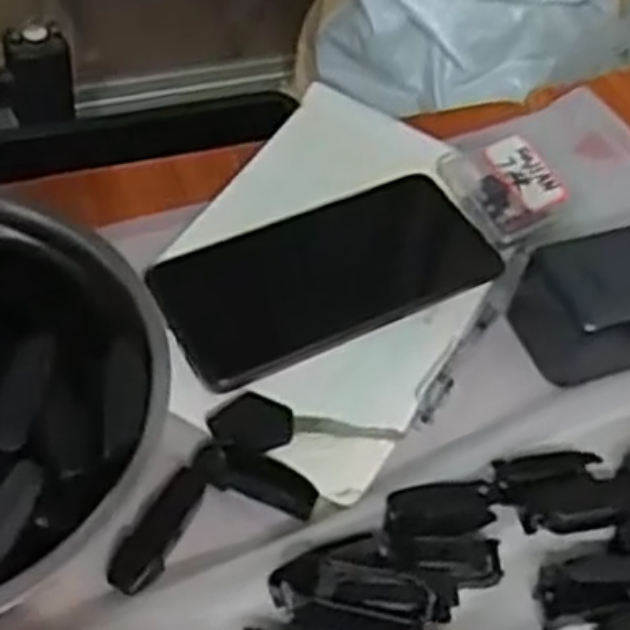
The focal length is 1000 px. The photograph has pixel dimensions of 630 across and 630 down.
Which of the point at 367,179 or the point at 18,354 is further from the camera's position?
the point at 367,179

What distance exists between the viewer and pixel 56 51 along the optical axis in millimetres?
1100

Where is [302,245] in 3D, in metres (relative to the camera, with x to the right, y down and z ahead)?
(-0.006, -0.035, 0.504)

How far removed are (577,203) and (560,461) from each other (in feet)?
0.641

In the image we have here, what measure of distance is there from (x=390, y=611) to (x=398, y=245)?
194mm

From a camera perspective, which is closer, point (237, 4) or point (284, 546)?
point (284, 546)

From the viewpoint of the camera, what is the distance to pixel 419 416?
17.78 inches

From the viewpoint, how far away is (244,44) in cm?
146.6

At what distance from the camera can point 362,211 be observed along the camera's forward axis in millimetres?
518

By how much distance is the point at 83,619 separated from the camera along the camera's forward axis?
0.377 m

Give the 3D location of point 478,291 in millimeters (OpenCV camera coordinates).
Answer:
(81, -12, 494)

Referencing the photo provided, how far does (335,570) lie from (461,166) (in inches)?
9.38

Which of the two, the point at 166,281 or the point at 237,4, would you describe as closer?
the point at 166,281

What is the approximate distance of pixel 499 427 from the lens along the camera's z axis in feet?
1.471

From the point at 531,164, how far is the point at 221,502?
0.786ft

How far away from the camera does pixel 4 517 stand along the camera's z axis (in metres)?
0.365

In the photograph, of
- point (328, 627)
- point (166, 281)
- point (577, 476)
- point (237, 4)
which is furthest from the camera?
point (237, 4)

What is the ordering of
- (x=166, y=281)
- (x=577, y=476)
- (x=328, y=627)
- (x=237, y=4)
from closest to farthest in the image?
(x=328, y=627) < (x=577, y=476) < (x=166, y=281) < (x=237, y=4)

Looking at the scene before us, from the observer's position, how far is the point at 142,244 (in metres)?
0.492

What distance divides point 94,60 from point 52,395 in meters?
1.223

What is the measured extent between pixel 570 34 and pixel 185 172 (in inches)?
28.34

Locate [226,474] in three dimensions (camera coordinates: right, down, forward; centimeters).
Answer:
(-3.7, 6.7, 42.1)

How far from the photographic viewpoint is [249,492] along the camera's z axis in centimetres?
42.0
